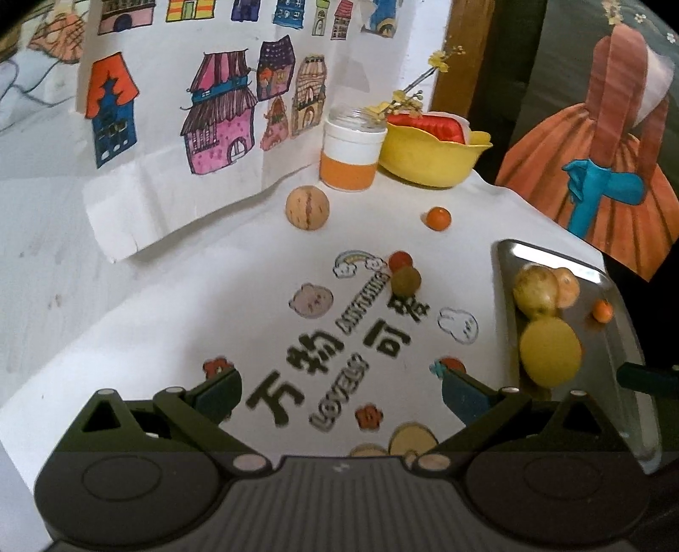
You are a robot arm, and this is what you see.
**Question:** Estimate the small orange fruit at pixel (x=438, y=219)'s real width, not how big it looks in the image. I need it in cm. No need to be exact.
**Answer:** approx. 3 cm

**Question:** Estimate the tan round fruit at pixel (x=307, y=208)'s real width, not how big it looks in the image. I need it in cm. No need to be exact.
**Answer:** approx. 5 cm

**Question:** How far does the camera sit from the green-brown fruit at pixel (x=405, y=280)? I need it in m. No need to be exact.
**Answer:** approx. 0.27 m

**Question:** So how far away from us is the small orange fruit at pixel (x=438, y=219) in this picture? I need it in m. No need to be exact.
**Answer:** approx. 0.37 m

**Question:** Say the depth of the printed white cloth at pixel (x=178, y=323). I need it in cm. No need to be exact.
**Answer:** approx. 22 cm

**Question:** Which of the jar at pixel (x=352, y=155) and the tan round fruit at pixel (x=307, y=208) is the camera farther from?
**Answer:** the jar

